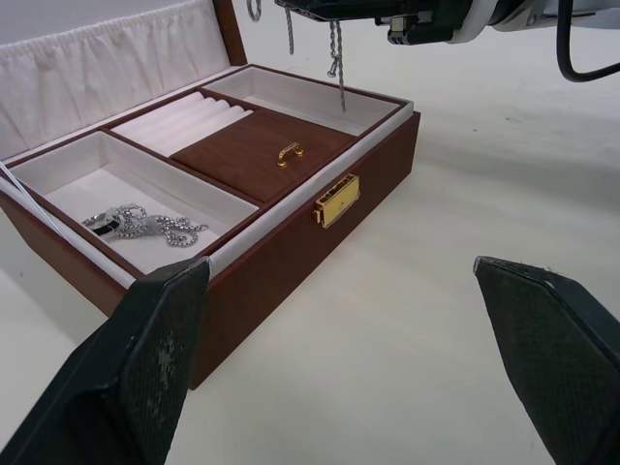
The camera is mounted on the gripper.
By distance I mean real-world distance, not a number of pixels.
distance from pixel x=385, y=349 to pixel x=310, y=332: 0.038 meters
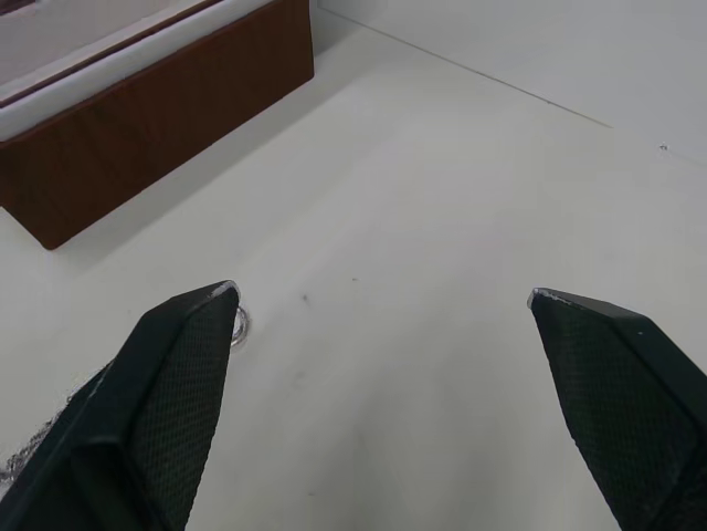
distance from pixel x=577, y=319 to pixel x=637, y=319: 0.011 meters
